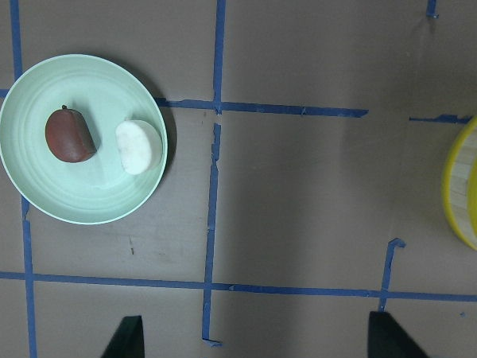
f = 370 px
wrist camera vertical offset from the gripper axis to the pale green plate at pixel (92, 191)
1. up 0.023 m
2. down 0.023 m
1
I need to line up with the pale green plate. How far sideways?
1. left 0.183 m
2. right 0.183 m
1
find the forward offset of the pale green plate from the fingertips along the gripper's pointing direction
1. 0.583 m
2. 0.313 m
2
